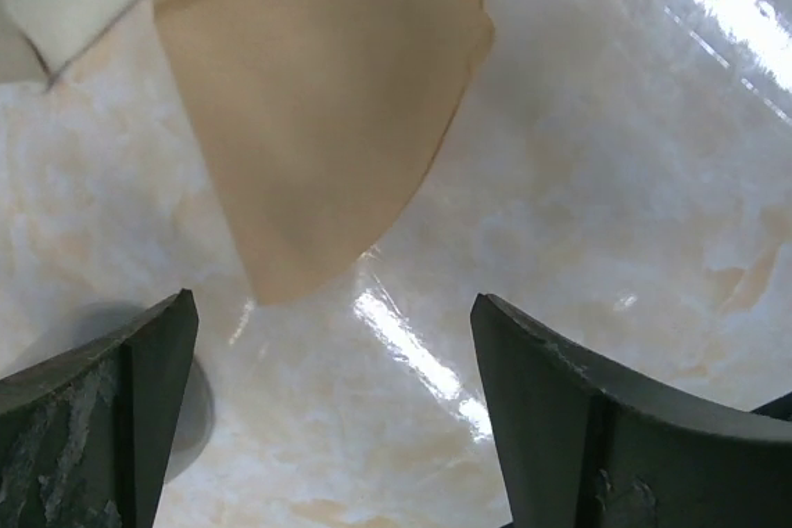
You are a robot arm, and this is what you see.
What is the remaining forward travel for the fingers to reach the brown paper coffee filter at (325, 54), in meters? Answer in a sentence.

The forward offset of the brown paper coffee filter at (325, 54) from the gripper's fingertips along the approach axis is 0.075 meters.

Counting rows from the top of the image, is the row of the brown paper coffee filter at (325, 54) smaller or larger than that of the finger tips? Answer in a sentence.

The row number is smaller for the brown paper coffee filter at (325, 54).

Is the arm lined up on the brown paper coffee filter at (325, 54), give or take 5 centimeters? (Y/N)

Y.

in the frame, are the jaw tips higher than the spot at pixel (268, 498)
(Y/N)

Y.

